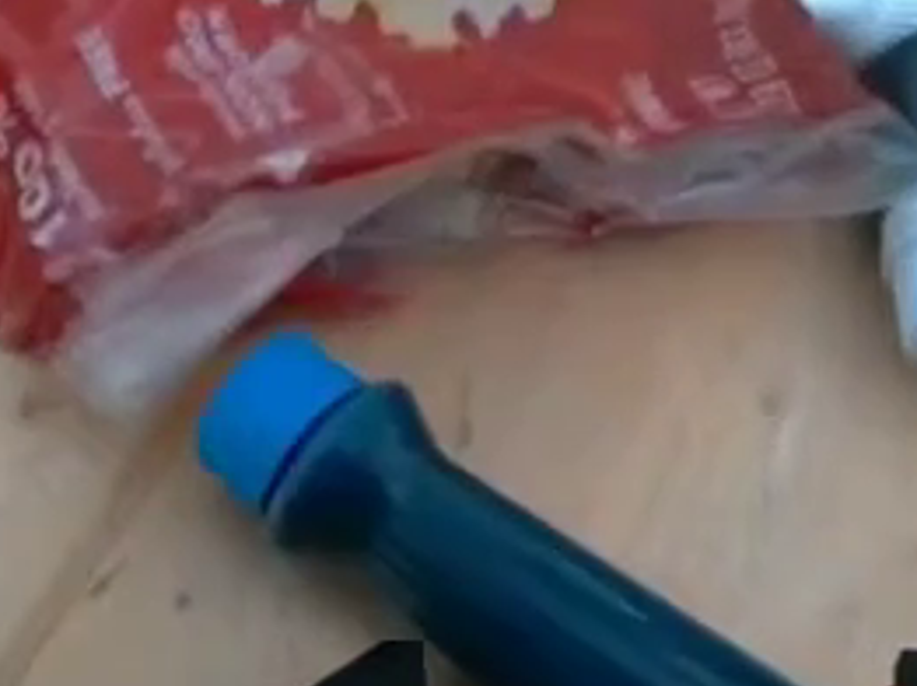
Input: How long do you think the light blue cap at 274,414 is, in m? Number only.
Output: 0.015
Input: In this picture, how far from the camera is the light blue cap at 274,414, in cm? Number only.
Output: 10.2
